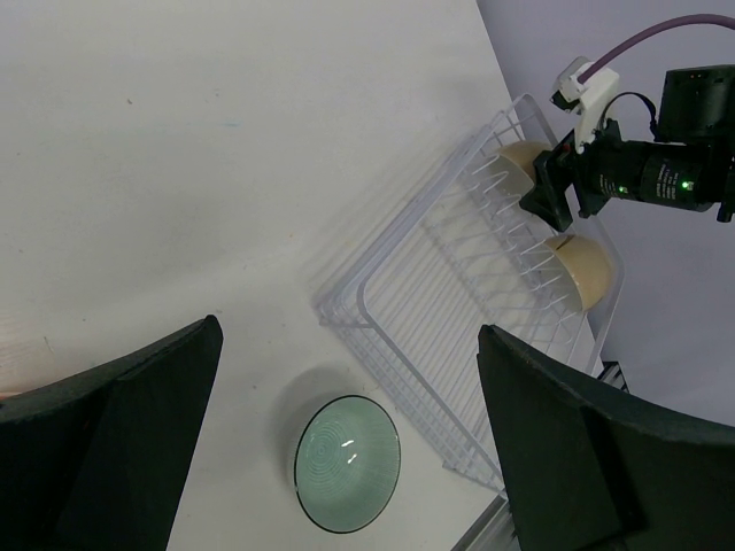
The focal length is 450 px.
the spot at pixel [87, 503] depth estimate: 0.08 m
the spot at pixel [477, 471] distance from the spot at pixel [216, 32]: 0.57 m
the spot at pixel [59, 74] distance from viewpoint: 0.35 m
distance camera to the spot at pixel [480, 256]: 0.63 m
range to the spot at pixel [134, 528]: 0.10 m
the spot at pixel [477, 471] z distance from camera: 0.56 m
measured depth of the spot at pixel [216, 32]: 0.44 m
